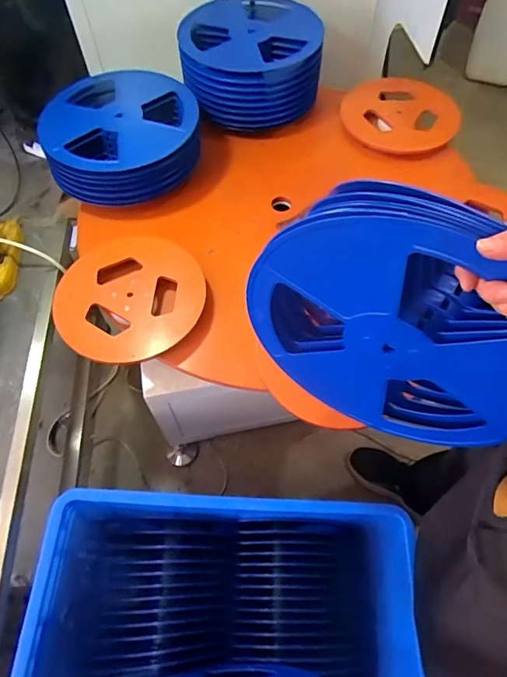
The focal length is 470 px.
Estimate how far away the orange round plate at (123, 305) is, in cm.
86.3
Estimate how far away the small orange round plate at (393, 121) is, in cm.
110.4
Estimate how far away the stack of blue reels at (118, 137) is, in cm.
99.6
